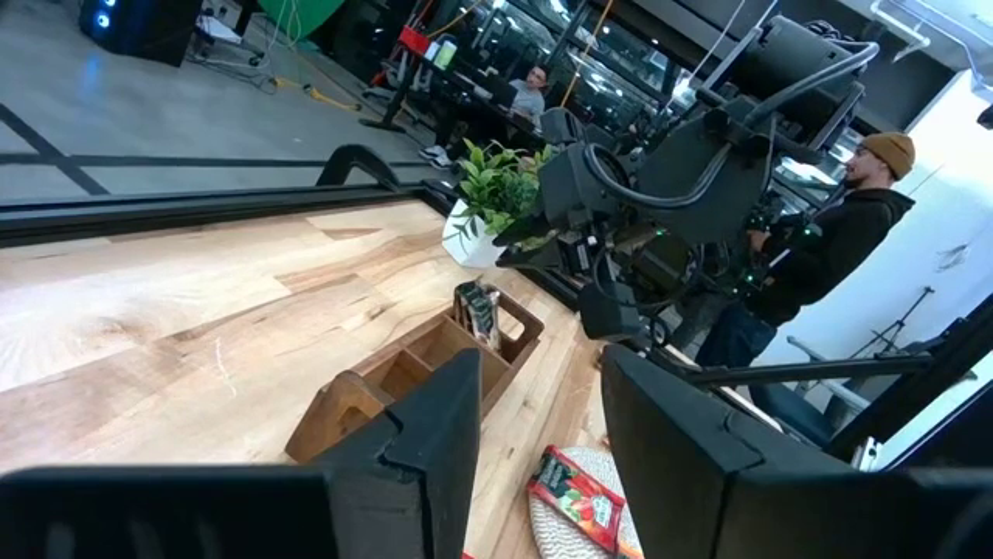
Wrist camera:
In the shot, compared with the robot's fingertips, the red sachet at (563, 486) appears lower.
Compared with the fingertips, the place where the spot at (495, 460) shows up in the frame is lower.
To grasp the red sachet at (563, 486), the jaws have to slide right.
